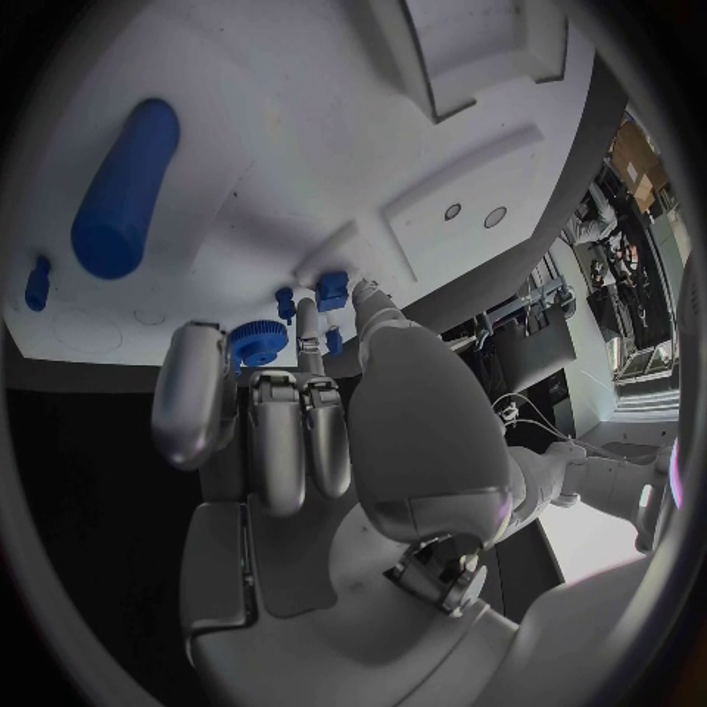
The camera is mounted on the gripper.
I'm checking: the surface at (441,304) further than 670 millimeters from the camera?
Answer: no
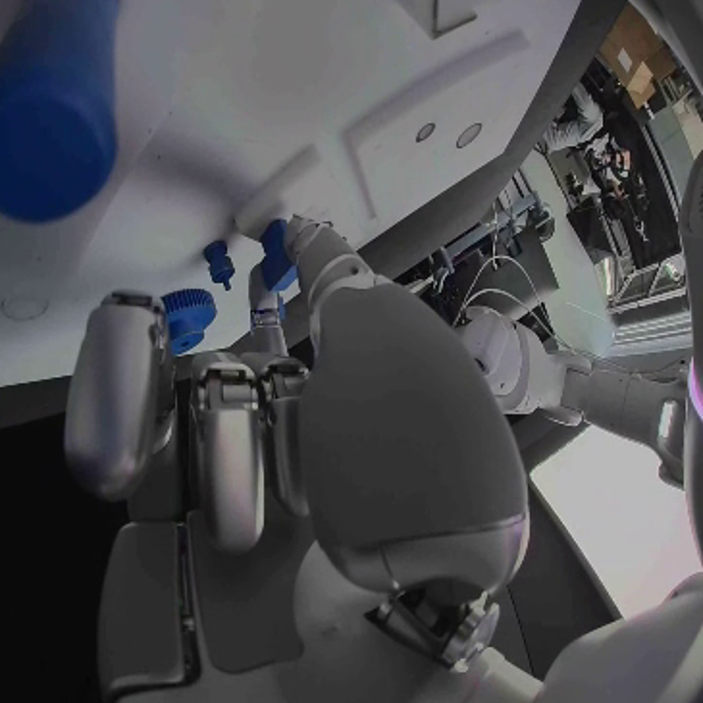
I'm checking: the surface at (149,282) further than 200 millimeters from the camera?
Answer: no
